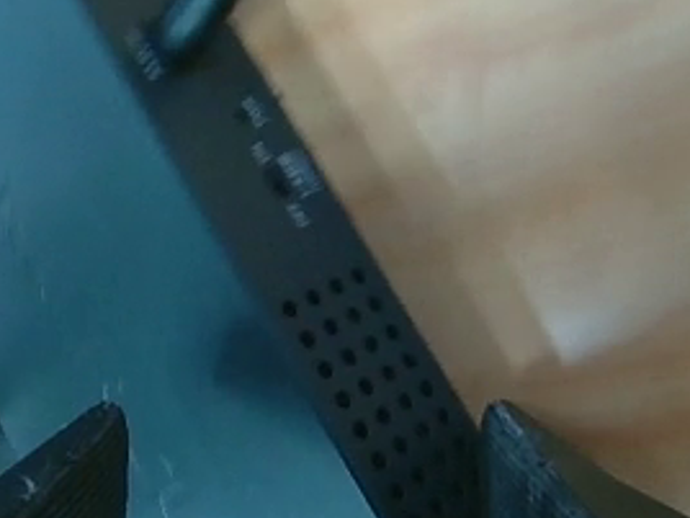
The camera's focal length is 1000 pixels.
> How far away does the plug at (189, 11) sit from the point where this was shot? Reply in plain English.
In this image, the depth of the plug at (189, 11) is roughly 14.3 cm.
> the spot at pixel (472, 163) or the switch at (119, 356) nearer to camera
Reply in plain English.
Of the two, the spot at pixel (472, 163) and the switch at (119, 356), the one nearest the camera is the spot at pixel (472, 163).
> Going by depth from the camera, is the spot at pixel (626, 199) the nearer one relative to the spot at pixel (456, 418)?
Yes.
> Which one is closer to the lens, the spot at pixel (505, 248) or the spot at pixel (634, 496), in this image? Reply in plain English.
From the camera's viewpoint, the closer of the spot at pixel (505, 248) and the spot at pixel (634, 496) is the spot at pixel (634, 496).
